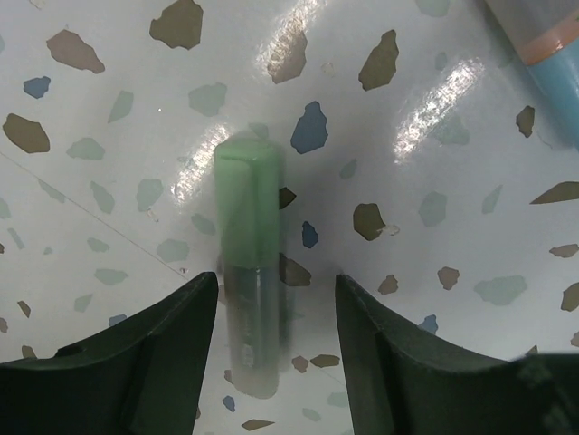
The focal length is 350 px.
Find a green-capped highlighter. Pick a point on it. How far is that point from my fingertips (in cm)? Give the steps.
Where the fingertips would meet: pixel (275, 278), depth ≈ 14.8 cm
Green-capped highlighter: pixel (246, 163), depth ≈ 11.8 cm
Ahead = object depth − fingertip depth = 11.8 − 14.8 = -3.0 cm
Right of the fingertips ≈ -0.8 cm
Down from the fingertips ≈ -4.3 cm
Total distance = √(ahead² + right² + down²) = √((-3.0)² + (-0.8)² + (-4.3)²) = 5.3 cm
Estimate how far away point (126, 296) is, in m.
0.17
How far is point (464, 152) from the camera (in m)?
0.12
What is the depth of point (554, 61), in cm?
9.9
